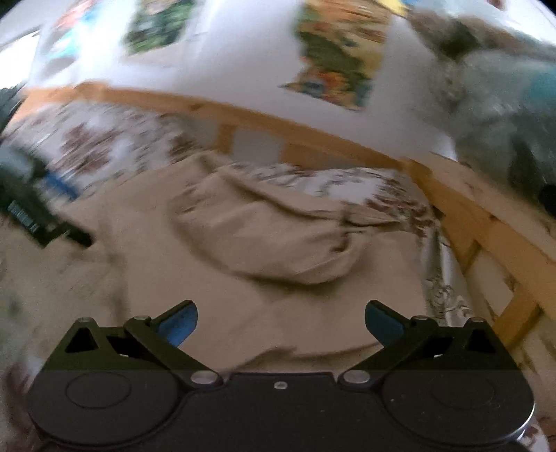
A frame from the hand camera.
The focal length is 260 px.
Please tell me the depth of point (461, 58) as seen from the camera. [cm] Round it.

33 centimetres

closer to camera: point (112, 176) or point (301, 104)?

point (112, 176)

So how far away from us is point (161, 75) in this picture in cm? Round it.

63 centimetres

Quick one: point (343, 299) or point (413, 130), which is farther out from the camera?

point (413, 130)

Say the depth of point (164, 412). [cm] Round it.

4 centimetres

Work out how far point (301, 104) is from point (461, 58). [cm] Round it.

45 centimetres

